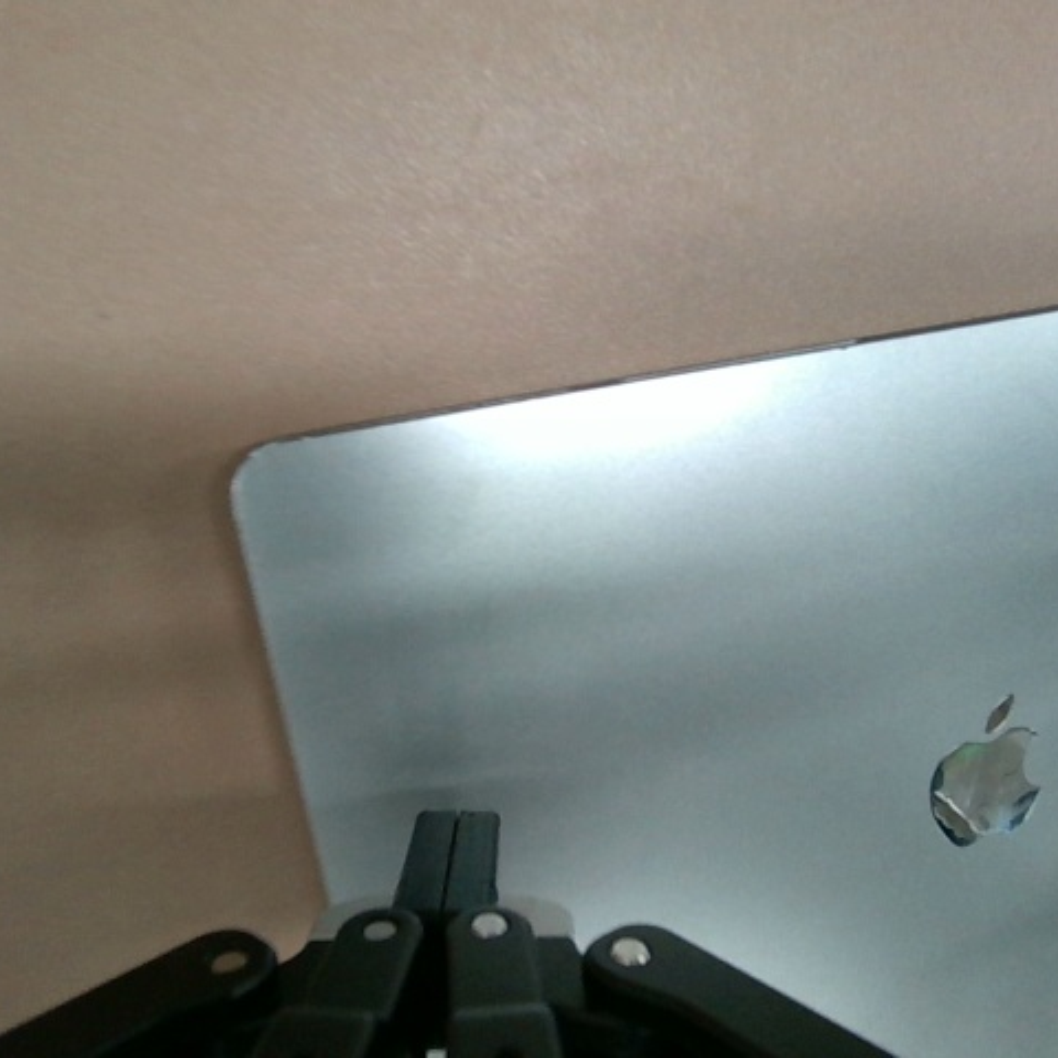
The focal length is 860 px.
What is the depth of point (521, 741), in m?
0.18
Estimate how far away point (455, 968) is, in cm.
10.8
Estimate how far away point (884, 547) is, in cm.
18.5
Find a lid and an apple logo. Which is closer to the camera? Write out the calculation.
Lid: pixel (726, 596), depth ≈ 17.9 cm
Apple logo: pixel (984, 785), depth ≈ 20.9 cm
Comparison: 17.9 < 20.9
Closer: lid
